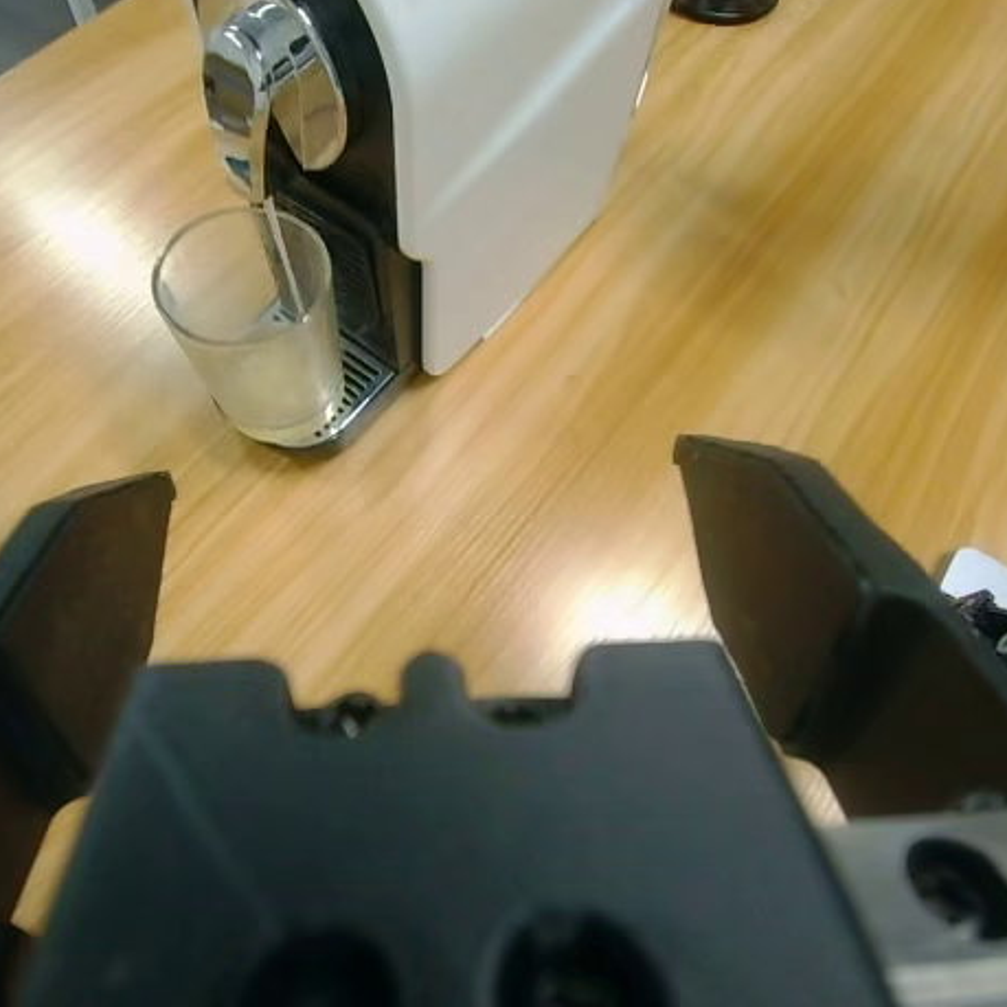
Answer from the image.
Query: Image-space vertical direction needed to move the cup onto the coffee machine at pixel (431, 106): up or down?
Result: up
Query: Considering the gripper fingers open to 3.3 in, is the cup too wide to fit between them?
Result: no
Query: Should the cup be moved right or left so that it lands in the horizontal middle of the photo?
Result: right
